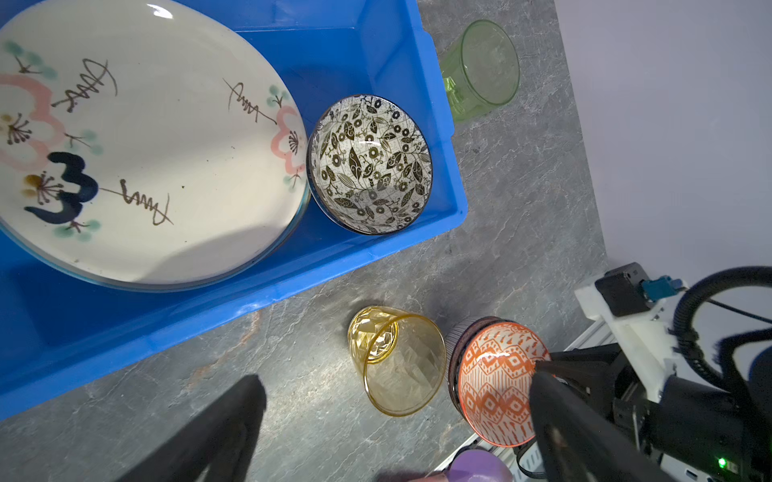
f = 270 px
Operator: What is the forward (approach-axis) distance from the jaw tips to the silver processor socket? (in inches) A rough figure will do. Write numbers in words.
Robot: No silver processor socket visible.
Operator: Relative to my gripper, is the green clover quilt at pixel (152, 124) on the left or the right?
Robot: Green clover quilt not found.
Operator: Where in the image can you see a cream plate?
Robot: (166, 146)
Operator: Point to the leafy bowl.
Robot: (372, 166)
